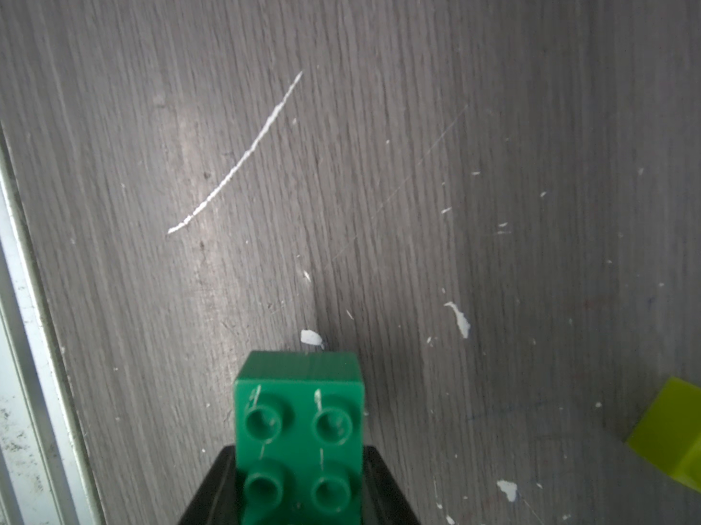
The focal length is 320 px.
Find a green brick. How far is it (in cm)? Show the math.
Position in the image: (298, 394)
Edge pixels: (236, 457), (362, 457)
Apparent size = 362 - 236 = 126 px
Physical size: about 3.1 cm
Depth = focal length * physical size / apparent size = 320 * 3.1 / 126 = 7.9 cm
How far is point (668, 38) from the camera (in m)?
0.11
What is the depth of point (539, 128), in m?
0.12
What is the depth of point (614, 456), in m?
0.13
